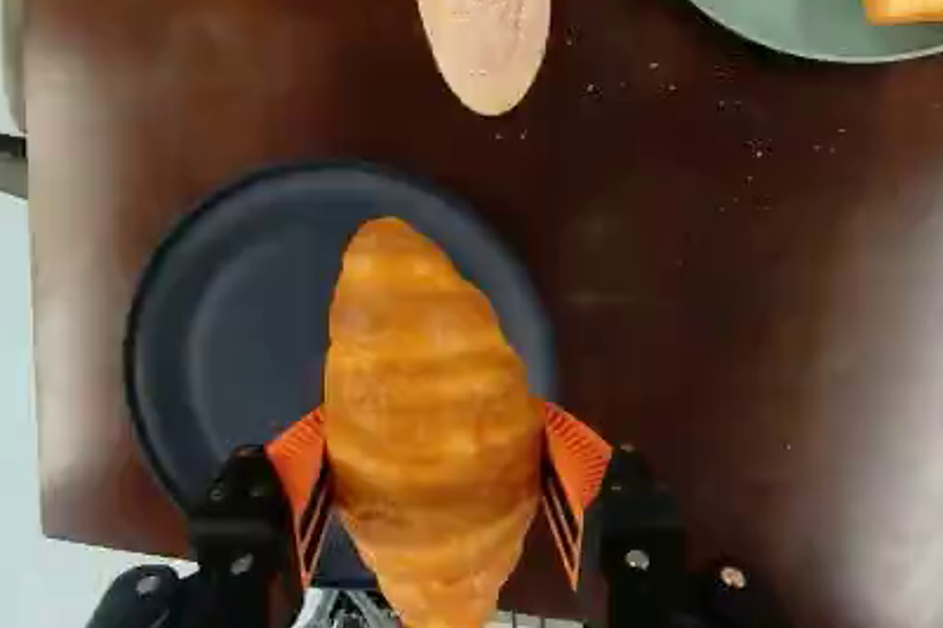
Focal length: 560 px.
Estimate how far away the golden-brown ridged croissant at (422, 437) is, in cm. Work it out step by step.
Actual span ~ 6.3 cm
Edges: (326, 432), (540, 444)
Span in pixels = sqrt((540 - 326)**2 + (444 - 432)**2) = 214 px
Depth = focal length * actual span / span in pixels = 560 * 6.3 / 214 = 16.5 cm
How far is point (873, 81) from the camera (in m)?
0.284
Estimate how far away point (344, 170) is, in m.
0.307
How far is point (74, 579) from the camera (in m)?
1.265
